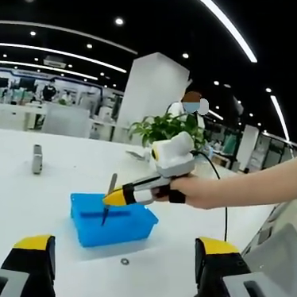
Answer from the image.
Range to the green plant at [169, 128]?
0.788 meters
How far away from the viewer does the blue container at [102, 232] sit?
0.261 meters
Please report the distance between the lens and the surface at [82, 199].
0.341 meters
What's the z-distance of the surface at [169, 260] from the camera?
0.283 meters
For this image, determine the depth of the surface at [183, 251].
0.322 meters
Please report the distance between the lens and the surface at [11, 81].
3.589 meters
